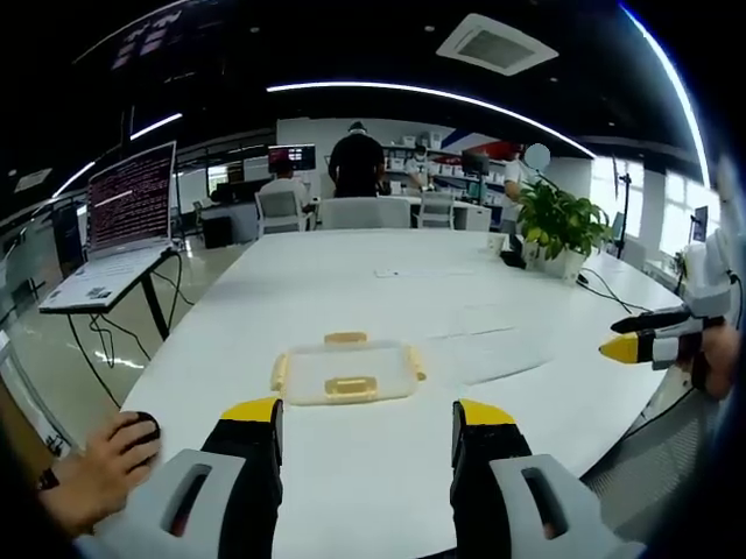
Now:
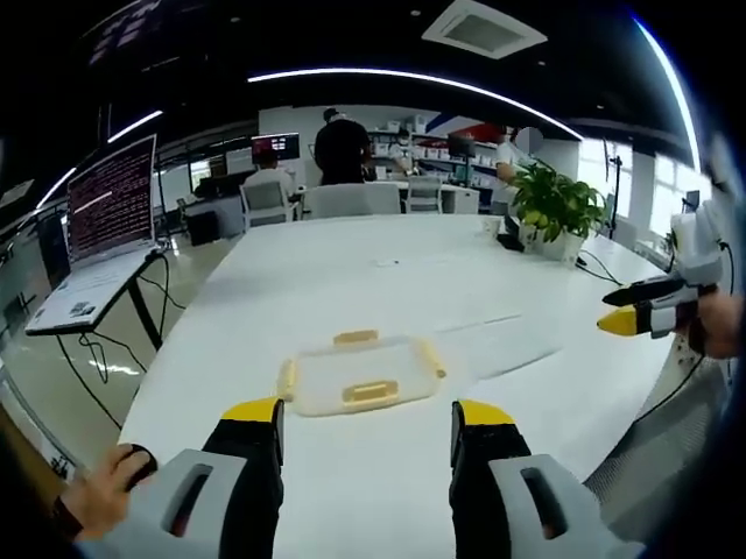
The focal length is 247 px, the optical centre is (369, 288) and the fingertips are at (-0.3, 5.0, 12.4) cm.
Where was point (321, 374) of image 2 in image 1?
[311, 369]
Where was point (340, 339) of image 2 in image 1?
[331, 338]
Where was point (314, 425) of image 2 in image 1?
[300, 414]
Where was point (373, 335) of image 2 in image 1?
[362, 337]
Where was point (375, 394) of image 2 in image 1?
[356, 388]
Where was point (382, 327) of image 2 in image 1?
[373, 331]
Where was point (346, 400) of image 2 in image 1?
[329, 392]
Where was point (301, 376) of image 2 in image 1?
[292, 370]
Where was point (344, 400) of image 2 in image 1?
[327, 391]
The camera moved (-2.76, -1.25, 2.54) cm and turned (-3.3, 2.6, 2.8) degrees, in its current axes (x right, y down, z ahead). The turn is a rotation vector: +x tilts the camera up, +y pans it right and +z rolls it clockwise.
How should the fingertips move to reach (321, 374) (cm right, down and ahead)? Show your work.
In image 1: (311, 369)
Lens distortion: small
With the camera's turn undone = (311, 369) rotated by (3.3, -2.6, -2.8) degrees = (304, 357)
Disparity in x = 304 − 321 = -17 px
Pixels from centre = 304 − 369 = -65 px
Depth = (focal length × move right − pixels from centre × move ahead) ÷ disparity = (247 × (-2.76) − (-65) × 2.54) ÷ (-17) = (-681.72 − (-165.1)) ÷ (-17) = -516.62 ÷ (-17) = 30.4 cm
Right of the camera ≈ -6.2 cm
Down from the camera ≈ 11.2 cm
Offset = (right, down, depth) − fingertips = (-6.2, 11.2, 30.4) − (-0.3, 5.0, 12.4) = (-5.9, 6.2, 18.0) cm
Between the fingers? no
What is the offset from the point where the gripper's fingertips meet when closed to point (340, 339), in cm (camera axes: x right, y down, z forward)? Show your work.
In image 1: (331, 338)
Lens distortion: small
With the camera's turn undone = (331, 338) rotated by (3.3, -2.6, -2.8) degrees = (322, 326)
Disparity in x = 322 − 340 = -18 px
Pixels from centre = 322 − 369 = -47 px
Depth = (focal length × move right − pixels from centre × move ahead) ÷ disparity = (247 × (-2.76) − (-47) × 2.54) ÷ (-18) = (-681.72 − (-119.38)) ÷ (-18) = -562.34 ÷ (-18) = 31.2 cm
Right of the camera = (x − centre x) × depth ÷ focal length = (340 − 369) × 31.2 ÷ 247 = -3.7 cm
Down from the camera = (y − centre y) × depth ÷ focal length = (339 − 288) × 31.2 ÷ 247 = 6.4 cm
Offset = (right, down, depth) − fingertips = (-3.7, 6.4, 31.2) − (-0.3, 5.0, 12.4) = (-3.4, 1.4, 18.8) cm
Between the fingers? no
